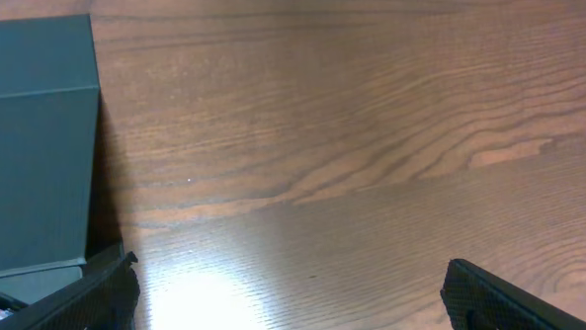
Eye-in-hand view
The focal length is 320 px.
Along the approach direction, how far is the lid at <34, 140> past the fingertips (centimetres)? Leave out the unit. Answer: 21.9
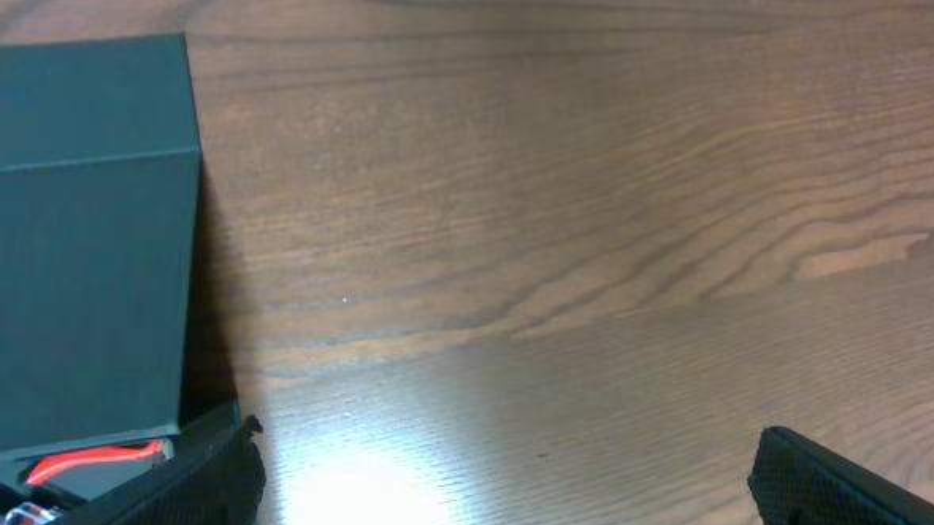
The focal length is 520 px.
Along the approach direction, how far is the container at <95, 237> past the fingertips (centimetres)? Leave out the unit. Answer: 21.9
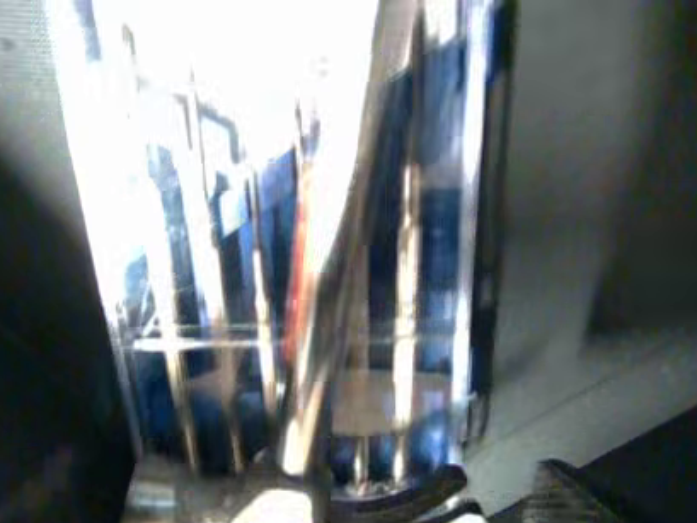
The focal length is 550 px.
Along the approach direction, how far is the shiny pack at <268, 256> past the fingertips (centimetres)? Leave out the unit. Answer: 3.1
